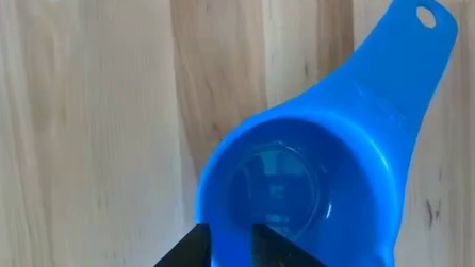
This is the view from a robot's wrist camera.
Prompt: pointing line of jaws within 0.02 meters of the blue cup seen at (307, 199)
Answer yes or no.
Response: No

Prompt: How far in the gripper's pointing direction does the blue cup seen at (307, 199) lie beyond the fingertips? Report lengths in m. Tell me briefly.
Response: The axial distance from the jaws to the blue cup seen at (307, 199) is 0.060 meters.

